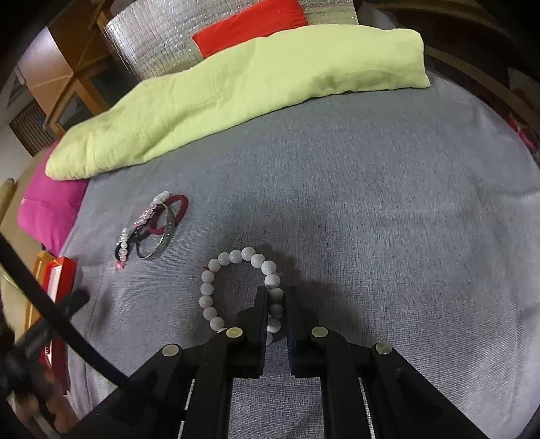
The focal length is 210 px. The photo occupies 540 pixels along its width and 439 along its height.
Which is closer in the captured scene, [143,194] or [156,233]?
[156,233]

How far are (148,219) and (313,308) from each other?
192 millimetres

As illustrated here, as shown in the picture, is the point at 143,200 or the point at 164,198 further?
the point at 143,200

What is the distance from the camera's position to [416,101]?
18.6cm

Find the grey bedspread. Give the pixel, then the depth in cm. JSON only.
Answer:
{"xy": [371, 202], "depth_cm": 13.8}

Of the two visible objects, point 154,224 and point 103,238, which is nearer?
point 154,224

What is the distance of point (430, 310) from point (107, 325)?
29.4cm

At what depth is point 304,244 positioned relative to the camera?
0.138m

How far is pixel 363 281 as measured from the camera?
0.376 ft

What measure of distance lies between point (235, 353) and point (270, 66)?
0.333m

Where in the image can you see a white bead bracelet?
[216,286]

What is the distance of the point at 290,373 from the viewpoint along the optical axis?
100 mm

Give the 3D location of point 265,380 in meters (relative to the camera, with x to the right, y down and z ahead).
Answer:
(-0.004, 0.083, 0.102)

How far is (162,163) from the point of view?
0.939 ft

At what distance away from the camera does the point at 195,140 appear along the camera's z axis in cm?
28.3

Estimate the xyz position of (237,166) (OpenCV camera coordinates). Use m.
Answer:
(-0.038, -0.075, 0.206)

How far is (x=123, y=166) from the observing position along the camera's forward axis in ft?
1.084

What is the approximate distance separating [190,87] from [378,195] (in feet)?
1.041

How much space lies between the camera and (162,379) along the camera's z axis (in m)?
0.047

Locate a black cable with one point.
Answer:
[50, 314]
